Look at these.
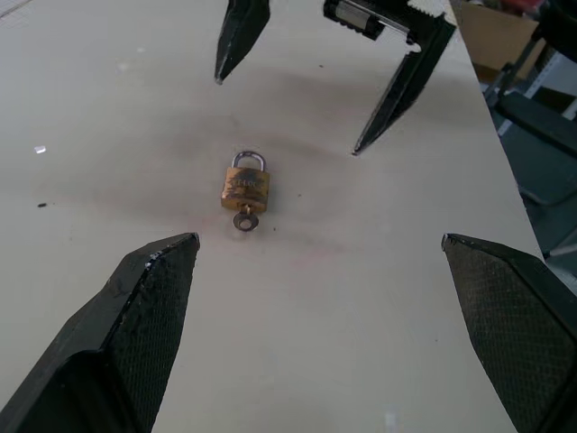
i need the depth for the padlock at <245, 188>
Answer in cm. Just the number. 18.2
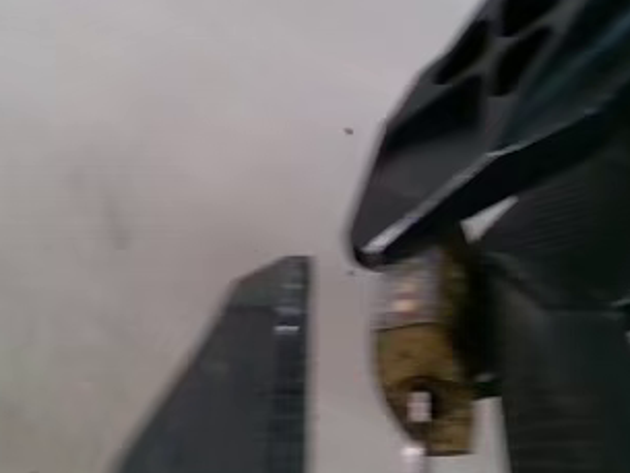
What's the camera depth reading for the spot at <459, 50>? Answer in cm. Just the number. 10.3
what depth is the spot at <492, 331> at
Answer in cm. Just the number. 8.7
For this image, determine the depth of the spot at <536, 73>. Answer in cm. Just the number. 9.0
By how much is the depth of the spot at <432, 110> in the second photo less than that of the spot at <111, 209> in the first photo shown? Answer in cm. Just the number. 6.5
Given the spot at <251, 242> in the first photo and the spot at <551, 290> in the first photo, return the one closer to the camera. spot at <551, 290> in the first photo
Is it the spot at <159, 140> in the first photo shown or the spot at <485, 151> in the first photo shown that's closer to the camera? spot at <159, 140> in the first photo shown
